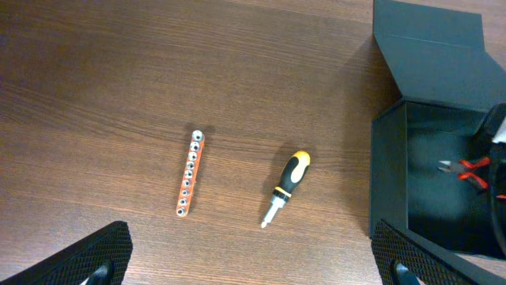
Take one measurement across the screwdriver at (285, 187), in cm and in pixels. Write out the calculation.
True span ≈ 11.0 cm
Opposite edges: (268, 222), (304, 151)
Span in pixels = sqrt((304 - 268)^2 + (222 - 151)^2) = 80 px
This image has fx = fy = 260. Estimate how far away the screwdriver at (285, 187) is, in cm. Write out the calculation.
Depth = focal length * true span / span in pixels = 260 * 11.0 / 80 = 35.8 cm
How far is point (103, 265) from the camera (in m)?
0.079
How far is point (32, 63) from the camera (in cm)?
40.2
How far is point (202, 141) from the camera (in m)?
0.374
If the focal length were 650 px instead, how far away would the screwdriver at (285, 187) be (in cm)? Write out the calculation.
Depth = focal length * true span / span in pixels = 650 * 11.0 / 80 = 89.4 cm
